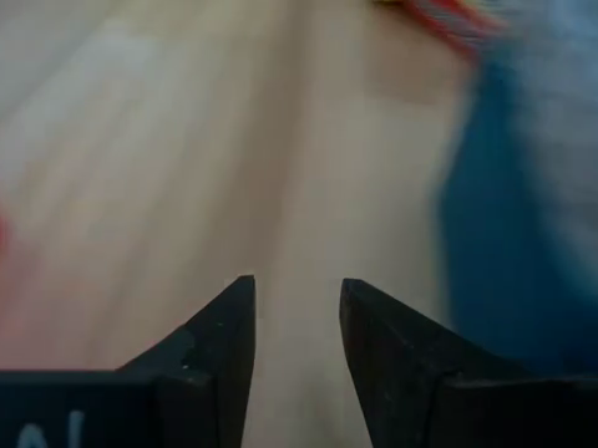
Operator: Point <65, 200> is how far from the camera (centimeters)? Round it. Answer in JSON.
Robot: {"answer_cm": 16}
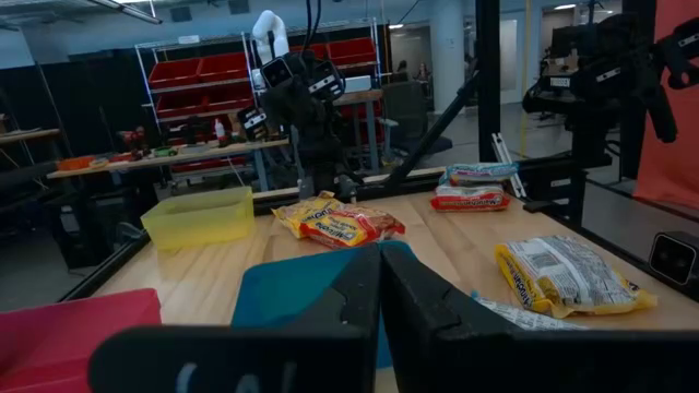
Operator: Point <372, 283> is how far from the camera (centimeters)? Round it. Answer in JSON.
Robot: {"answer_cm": 8}
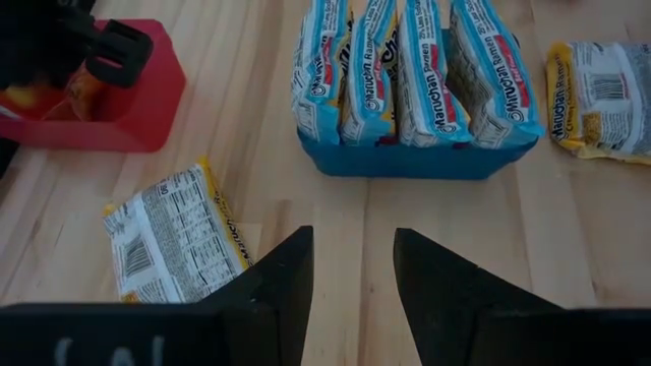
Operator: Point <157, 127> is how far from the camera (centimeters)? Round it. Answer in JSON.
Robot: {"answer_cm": 33}
